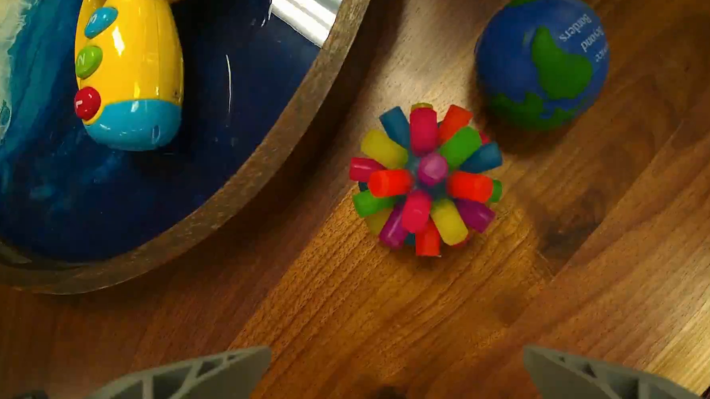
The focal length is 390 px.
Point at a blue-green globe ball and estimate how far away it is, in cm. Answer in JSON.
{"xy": [542, 49], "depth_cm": 15.4}
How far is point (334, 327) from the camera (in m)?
0.240
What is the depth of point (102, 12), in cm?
16.2
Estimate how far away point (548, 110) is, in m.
0.170
